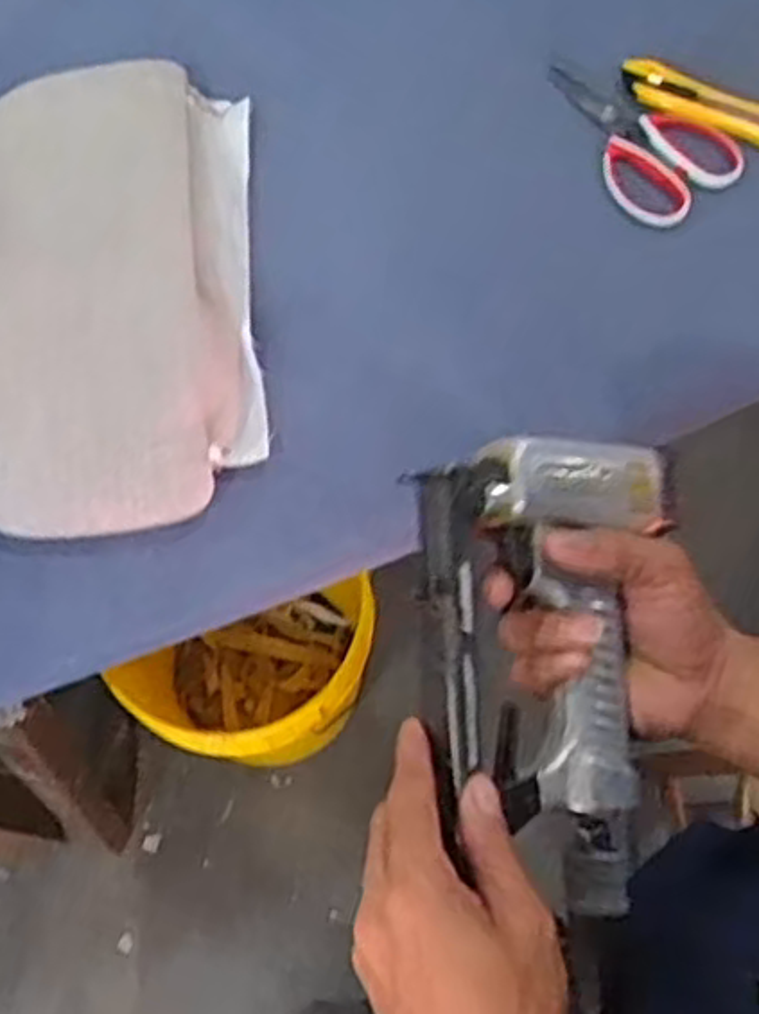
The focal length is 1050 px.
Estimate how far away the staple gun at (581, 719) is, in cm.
46.6
